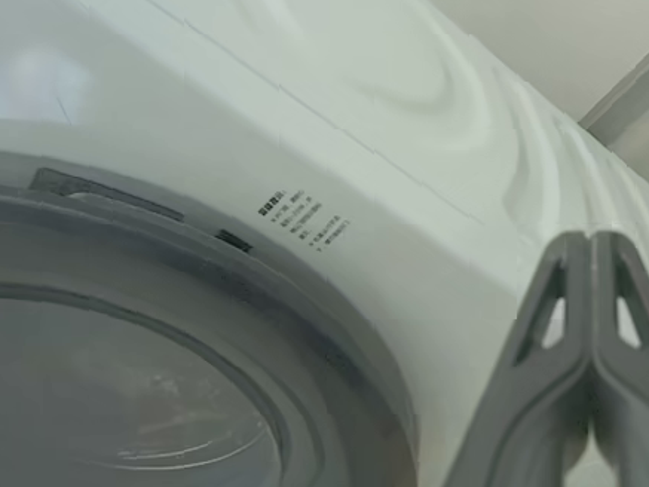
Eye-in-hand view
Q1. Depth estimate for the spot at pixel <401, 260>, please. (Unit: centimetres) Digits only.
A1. 46.9

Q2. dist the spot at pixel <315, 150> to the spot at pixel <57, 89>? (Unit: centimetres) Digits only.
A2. 13.2

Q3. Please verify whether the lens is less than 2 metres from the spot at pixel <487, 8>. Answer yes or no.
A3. yes

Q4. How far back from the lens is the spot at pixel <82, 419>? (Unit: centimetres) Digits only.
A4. 65.2

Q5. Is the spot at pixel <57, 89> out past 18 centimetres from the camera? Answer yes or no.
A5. yes

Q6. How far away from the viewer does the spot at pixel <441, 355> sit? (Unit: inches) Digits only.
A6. 19.9

